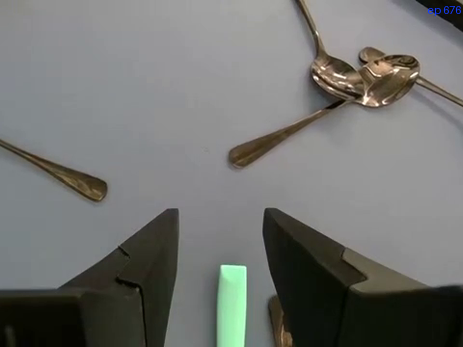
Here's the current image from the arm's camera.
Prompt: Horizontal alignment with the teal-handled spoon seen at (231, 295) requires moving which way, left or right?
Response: right

